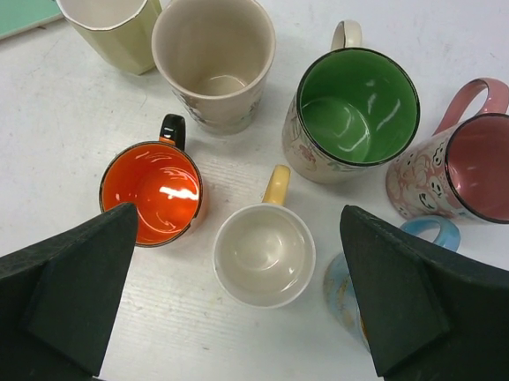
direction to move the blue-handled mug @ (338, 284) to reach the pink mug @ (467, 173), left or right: right
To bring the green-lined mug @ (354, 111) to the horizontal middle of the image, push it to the left.
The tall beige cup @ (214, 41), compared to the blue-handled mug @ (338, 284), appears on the left side in the image.
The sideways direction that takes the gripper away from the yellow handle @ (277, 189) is left.
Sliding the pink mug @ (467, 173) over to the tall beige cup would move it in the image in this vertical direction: up.
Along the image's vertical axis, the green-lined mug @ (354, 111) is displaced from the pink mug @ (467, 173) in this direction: up.
